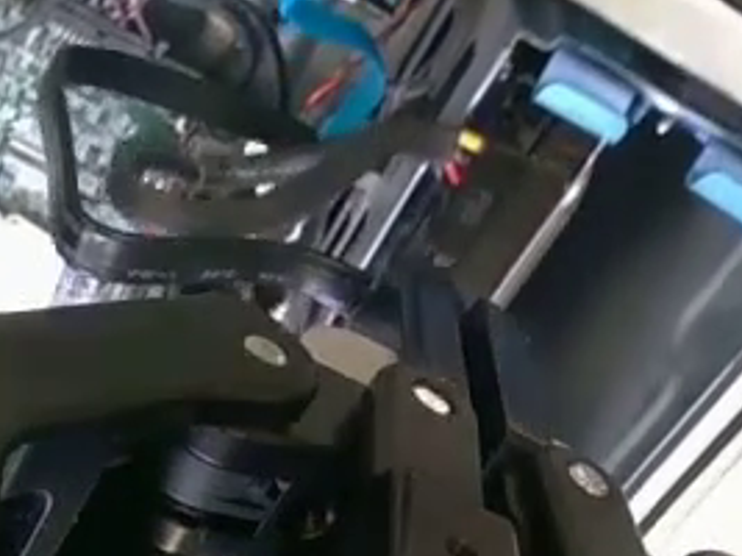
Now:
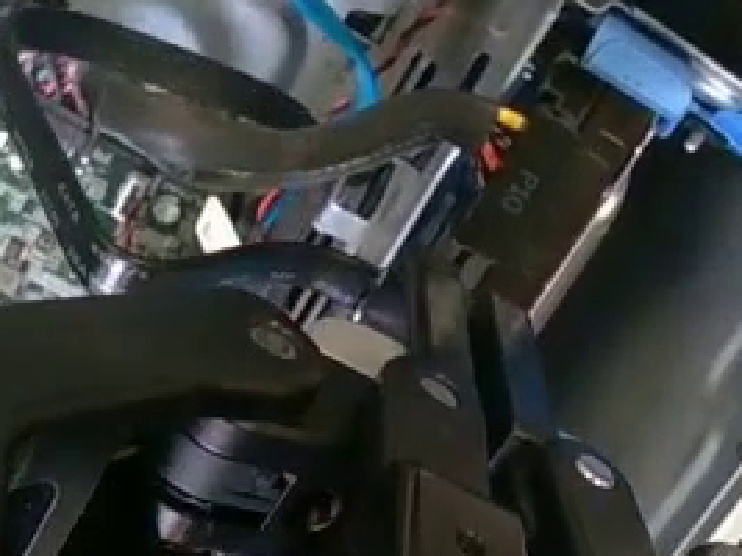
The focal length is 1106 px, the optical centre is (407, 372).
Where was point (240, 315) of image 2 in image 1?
on the gripper
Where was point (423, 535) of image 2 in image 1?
on the gripper
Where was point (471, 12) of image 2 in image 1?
out of view
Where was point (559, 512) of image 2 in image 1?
on the gripper
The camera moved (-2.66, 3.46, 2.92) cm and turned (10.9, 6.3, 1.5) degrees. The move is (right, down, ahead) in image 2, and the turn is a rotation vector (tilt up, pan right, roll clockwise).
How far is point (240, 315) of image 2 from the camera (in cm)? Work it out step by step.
Match in image 1: it moves with the camera, so can't triangulate
Estimated depth ≈ 11.4 cm
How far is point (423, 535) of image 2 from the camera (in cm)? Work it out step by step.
Match in image 1: it moves with the camera, so can't triangulate
Estimated depth ≈ 9.4 cm
